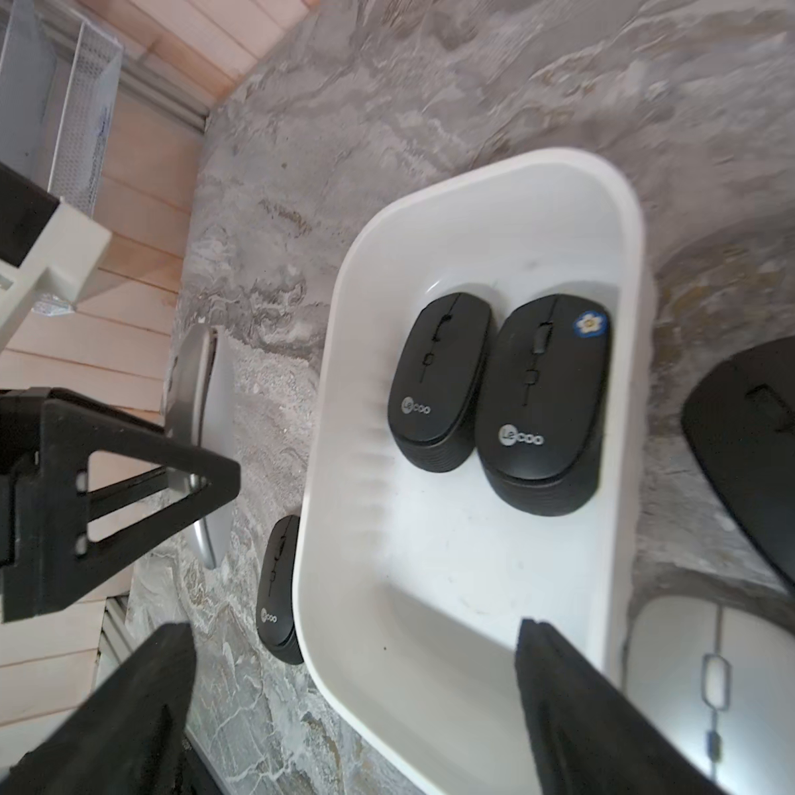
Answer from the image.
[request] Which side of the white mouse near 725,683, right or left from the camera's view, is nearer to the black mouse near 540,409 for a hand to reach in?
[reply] left
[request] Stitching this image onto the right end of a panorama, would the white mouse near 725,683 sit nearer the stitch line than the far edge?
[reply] no
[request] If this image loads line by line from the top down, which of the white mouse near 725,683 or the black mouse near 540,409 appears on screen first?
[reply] the black mouse
